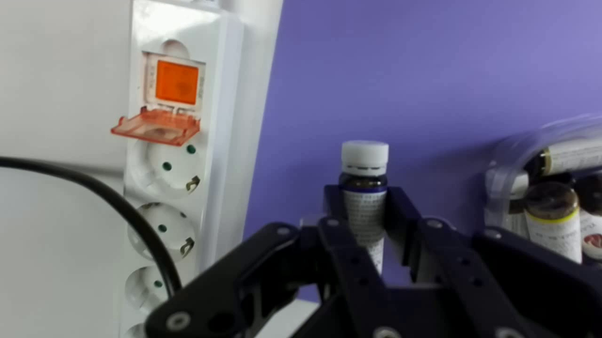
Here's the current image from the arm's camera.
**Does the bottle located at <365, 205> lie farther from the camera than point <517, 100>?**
no

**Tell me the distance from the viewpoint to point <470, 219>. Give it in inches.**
about 9.1 in

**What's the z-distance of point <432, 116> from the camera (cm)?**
about 21.3 cm

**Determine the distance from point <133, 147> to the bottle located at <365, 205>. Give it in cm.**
about 12.8 cm

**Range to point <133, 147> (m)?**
about 0.189 m

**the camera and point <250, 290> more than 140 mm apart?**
no

